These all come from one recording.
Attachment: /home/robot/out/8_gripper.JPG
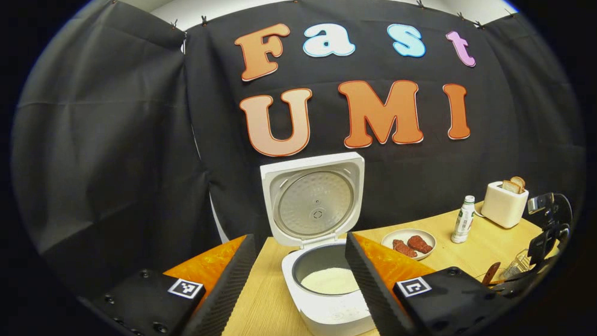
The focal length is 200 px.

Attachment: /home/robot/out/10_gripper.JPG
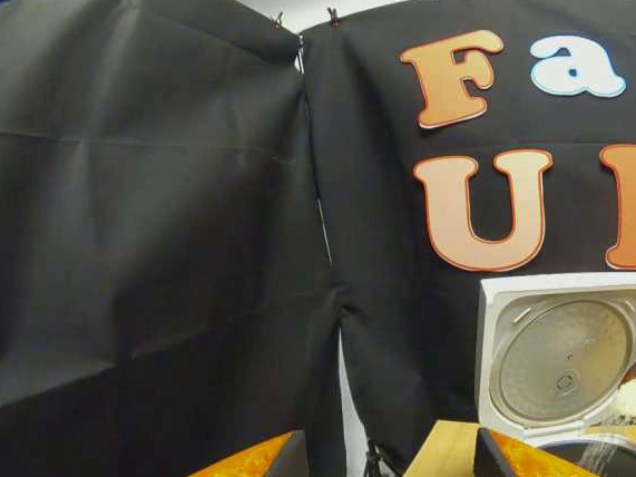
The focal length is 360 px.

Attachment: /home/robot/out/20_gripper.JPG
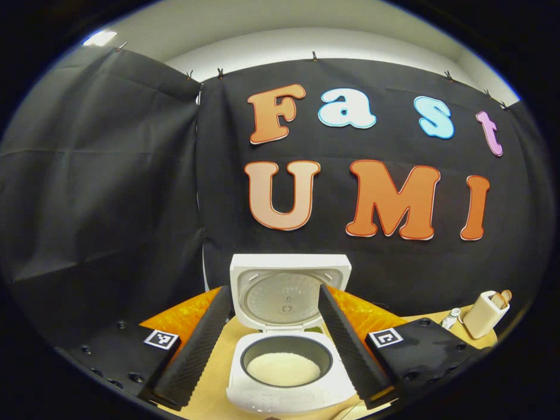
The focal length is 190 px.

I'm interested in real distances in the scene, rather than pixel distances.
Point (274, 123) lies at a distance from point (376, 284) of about 0.89 metres.
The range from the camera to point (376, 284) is 0.64 metres.
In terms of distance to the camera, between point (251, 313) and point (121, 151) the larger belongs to point (121, 151).
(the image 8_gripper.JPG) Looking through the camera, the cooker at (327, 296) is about 0.30 metres away.
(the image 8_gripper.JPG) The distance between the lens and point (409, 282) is 0.07 metres.
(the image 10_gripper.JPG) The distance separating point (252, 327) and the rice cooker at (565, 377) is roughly 0.63 metres.
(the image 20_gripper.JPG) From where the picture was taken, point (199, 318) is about 0.09 metres away.
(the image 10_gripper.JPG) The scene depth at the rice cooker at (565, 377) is 0.35 metres.
